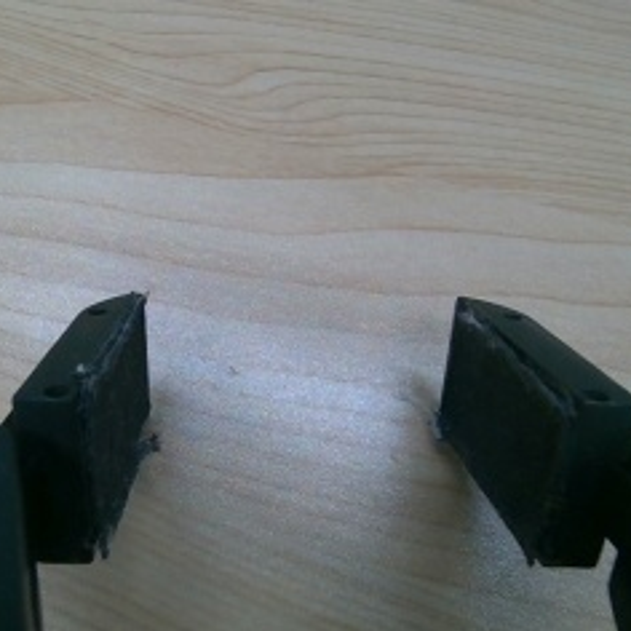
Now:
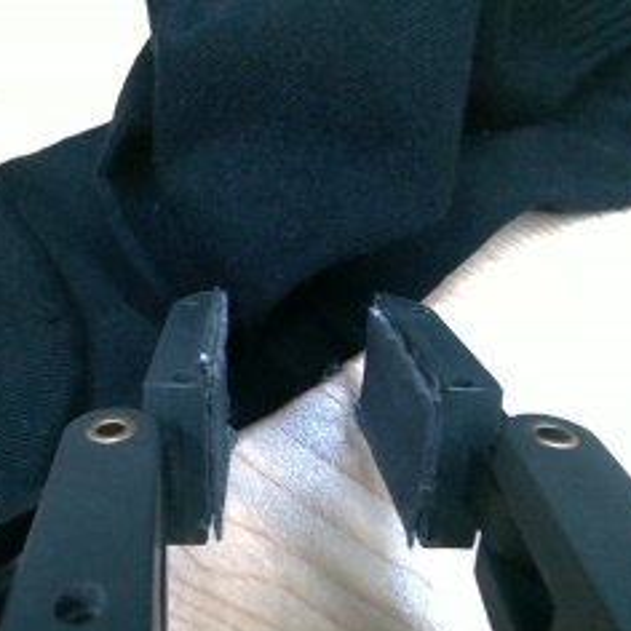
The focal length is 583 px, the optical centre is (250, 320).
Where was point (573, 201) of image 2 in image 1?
out of view
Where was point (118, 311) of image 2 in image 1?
out of view
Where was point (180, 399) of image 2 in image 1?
moved
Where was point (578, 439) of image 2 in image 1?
on the gripper
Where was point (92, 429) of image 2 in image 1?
on the gripper
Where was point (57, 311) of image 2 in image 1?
out of view
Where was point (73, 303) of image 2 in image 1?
out of view
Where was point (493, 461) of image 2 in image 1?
on the gripper
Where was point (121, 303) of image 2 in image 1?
out of view
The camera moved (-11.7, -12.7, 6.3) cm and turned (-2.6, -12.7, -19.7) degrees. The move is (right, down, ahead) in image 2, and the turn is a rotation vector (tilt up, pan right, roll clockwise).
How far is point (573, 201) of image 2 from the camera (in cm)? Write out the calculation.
Match in image 1: out of view, so can't triangulate
Depth by eye ≈ 11.8 cm
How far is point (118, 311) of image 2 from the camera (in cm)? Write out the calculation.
Match in image 1: out of view, so can't triangulate
Depth by eye ≈ 10.4 cm
